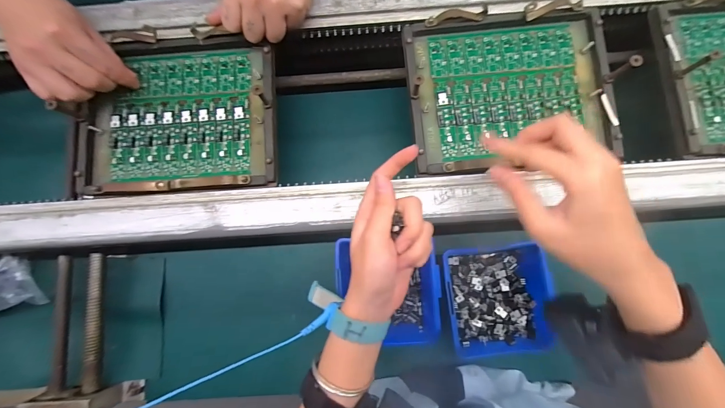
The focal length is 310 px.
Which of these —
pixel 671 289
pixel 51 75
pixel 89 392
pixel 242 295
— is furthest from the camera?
pixel 242 295

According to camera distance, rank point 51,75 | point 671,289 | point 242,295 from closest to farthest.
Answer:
point 671,289 < point 51,75 < point 242,295

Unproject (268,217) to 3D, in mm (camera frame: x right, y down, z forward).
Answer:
(-100, 14, 330)

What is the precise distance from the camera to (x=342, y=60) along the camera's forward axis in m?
0.45

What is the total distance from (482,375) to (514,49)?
38.7 cm

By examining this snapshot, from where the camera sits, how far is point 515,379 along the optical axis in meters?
0.38

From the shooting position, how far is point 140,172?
1.155 ft

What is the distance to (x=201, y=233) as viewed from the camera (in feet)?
1.09

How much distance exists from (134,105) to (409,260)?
36.6cm

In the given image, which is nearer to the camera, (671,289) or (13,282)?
(671,289)

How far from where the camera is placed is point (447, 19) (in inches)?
13.74

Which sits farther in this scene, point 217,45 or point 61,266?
point 61,266

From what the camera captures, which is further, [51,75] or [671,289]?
[51,75]

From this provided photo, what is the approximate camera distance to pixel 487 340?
389mm

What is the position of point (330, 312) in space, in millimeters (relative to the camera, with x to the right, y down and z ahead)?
(-28, 94, 269)

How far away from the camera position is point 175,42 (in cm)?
36.5

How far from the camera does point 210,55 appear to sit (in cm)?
36.9

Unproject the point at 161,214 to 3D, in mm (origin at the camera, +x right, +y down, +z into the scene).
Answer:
(-219, 11, 338)

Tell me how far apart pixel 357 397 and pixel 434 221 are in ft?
0.59

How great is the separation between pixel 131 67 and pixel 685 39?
0.64m

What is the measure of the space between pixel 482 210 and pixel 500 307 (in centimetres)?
15.6

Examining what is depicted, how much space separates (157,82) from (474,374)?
0.51m

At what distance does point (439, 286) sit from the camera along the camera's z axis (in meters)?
0.37
